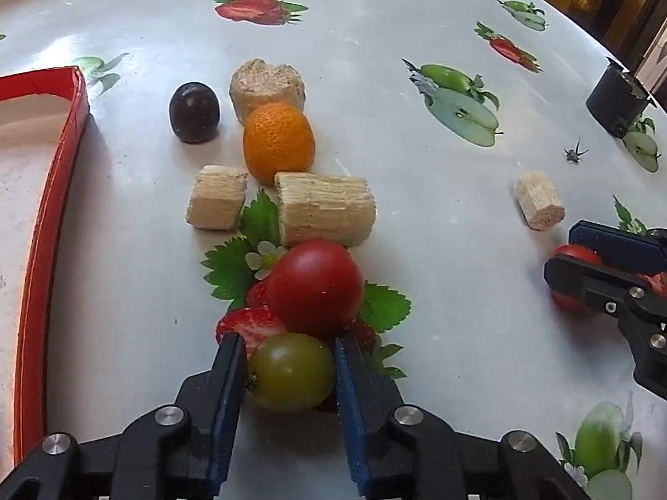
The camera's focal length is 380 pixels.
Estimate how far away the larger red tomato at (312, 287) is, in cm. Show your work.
Physical size ≈ 3.2 cm
Edge pixels: (279, 258), (352, 322)
Apparent size = √((352 − 279)² + (322 − 258)²) = 97 px
Distance = focal length × physical size ÷ apparent size = 380 × 3.2 ÷ 97 = 12.5 cm
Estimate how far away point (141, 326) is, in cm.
12.9
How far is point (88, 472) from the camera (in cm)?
6.3
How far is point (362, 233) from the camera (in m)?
0.15
